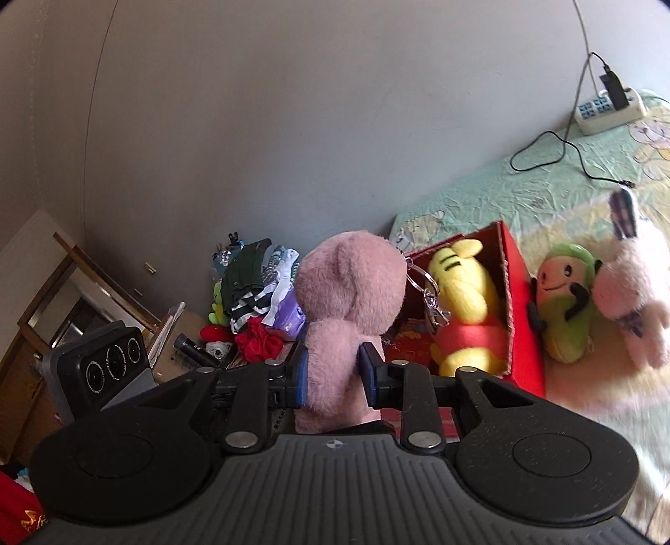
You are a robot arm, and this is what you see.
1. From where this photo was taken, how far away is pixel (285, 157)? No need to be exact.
Roughly 0.83 m.
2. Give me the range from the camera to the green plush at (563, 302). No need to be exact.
Roughly 0.25 m.
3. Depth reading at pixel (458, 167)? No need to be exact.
Roughly 0.68 m.
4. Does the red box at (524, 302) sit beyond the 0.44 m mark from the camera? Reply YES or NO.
NO.
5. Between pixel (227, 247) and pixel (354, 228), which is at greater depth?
Pixel (227, 247).
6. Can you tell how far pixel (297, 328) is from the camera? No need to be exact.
Roughly 0.78 m.
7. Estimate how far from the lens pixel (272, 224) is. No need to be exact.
Roughly 1.04 m.
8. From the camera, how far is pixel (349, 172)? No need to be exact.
Roughly 0.80 m.
